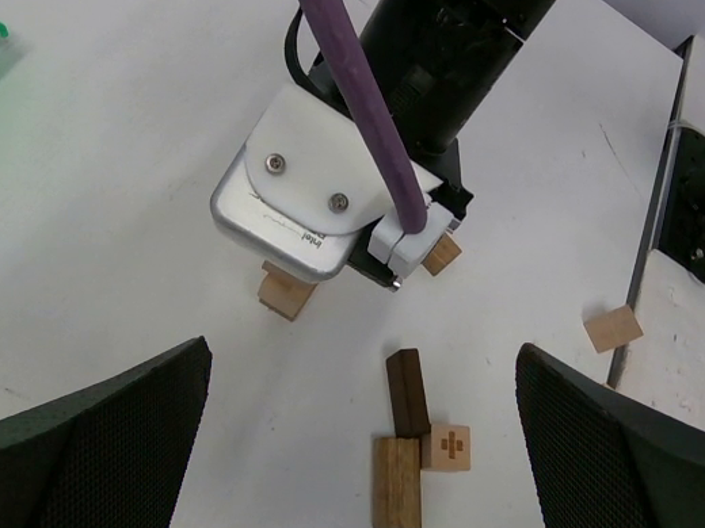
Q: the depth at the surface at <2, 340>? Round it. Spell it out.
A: thirty-three centimetres
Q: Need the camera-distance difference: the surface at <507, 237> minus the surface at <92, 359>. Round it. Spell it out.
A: fourteen centimetres
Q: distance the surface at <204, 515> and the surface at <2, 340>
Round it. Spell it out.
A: sixteen centimetres
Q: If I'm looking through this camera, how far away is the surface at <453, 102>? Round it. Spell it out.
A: twenty-one centimetres
